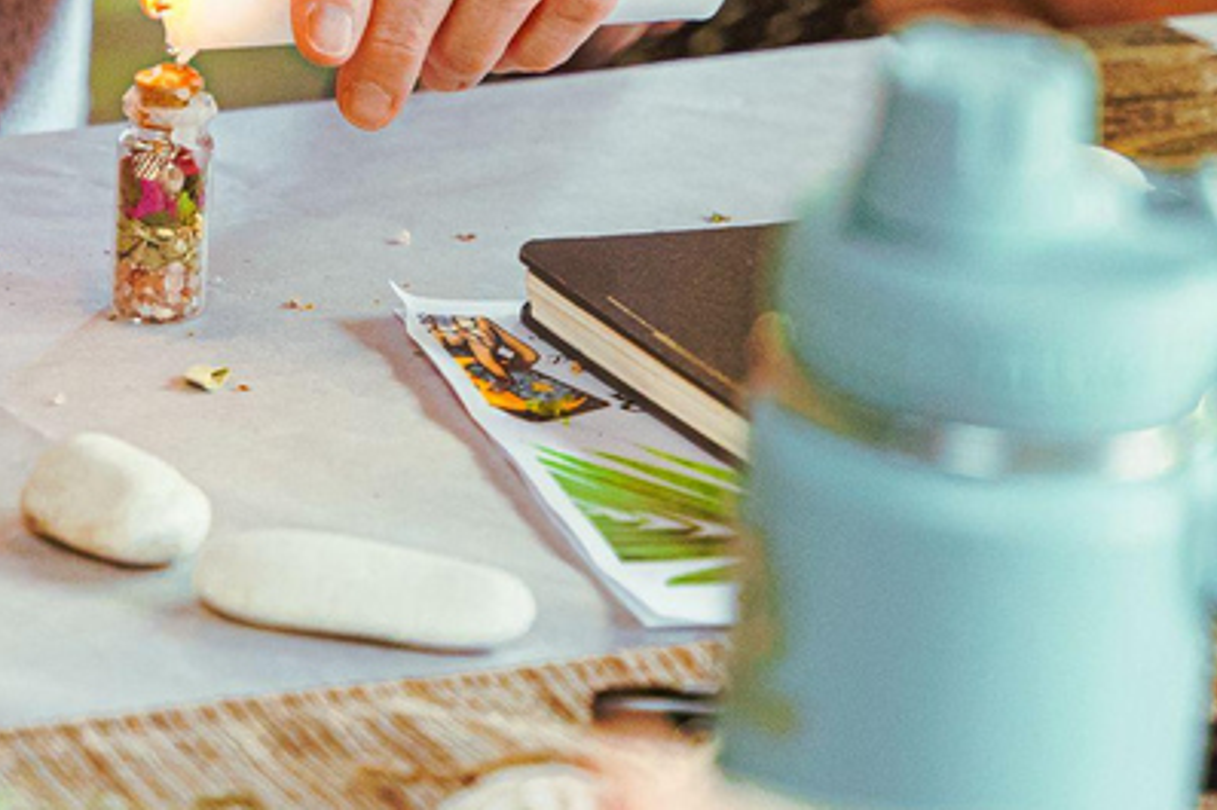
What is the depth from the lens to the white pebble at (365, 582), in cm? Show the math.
Edge pixels: (195, 565), (537, 617)
True span across the line of sight ≈ 7.1 cm
Apparent span = √((537 − 195)² + (617 − 565)²) = 346 px
Focal length ≈ 5370 px
Depth = focal length × true span / apparent span = 5370 × 7.1 / 346 = 110.2 cm
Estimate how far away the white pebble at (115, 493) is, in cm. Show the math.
Edge pixels: (32, 467), (204, 543)
True span across the line of sight ≈ 4.0 cm
Apparent span = √((204 − 32)² + (543 − 467)²) = 188 px
Depth = focal length × true span / apparent span = 5370 × 4.0 / 188 = 114.3 cm
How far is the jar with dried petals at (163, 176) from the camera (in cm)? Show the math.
Edge pixels: (172, 60), (154, 325)
True span across the line of sight ≈ 6.3 cm
Apparent span = √((172 − 154)² + (325 − 60)²) = 266 px
Depth = focal length × true span / apparent span = 5370 × 6.3 / 266 = 127.2 cm
